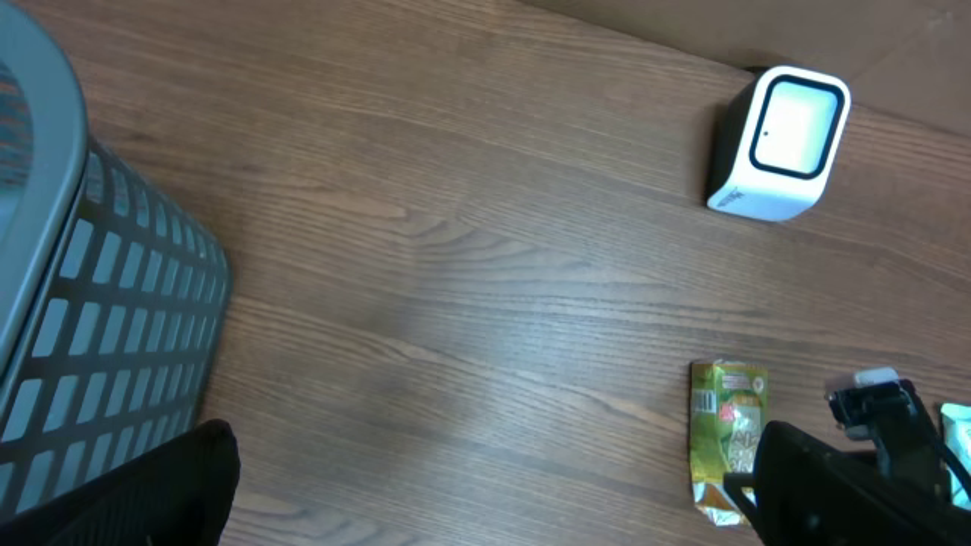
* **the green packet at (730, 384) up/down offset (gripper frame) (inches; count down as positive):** 9
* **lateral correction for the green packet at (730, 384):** right
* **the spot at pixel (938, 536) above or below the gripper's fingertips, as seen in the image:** below
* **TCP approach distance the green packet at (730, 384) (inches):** 11
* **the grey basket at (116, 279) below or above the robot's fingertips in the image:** above
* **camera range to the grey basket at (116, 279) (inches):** 10
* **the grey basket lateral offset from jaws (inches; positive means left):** 8
